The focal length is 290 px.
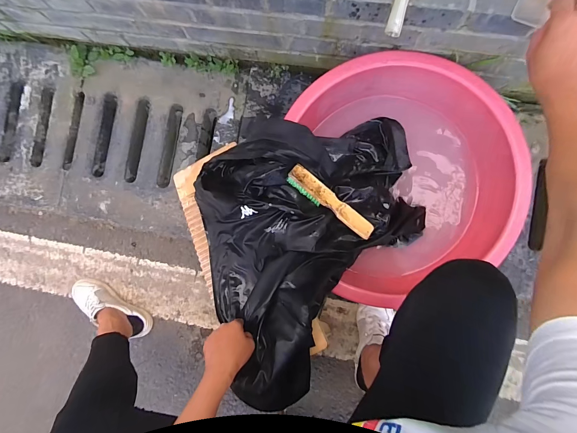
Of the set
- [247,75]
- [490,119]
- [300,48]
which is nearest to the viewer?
[490,119]

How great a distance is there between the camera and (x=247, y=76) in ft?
2.664

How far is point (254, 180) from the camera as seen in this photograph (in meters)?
0.620

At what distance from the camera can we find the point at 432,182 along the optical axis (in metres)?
0.718

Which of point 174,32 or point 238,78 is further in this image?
point 238,78

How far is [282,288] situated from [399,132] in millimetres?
444

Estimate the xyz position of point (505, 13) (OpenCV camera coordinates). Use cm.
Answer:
(37.0, -34.6, 49.6)

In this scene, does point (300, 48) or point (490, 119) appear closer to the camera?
point (490, 119)

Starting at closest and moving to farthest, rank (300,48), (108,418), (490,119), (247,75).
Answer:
(108,418)
(490,119)
(300,48)
(247,75)

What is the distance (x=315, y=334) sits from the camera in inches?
22.07

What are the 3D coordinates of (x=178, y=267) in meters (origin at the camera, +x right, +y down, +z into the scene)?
(-0.303, 0.140, 0.802)

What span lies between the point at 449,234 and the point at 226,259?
52.9 centimetres

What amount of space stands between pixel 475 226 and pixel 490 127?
221mm

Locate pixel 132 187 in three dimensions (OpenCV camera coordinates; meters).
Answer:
(-0.445, -0.083, 0.833)

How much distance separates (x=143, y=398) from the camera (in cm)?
79.1

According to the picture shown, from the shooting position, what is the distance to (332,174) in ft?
2.043

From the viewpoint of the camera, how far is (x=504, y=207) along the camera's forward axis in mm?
628

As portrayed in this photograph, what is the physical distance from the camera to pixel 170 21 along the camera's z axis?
2.194ft

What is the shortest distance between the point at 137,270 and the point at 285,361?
0.531m

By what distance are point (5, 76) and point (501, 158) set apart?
1380 mm

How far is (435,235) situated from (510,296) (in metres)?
0.356

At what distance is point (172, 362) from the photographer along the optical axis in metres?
0.799

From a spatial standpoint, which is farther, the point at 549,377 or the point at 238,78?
the point at 238,78
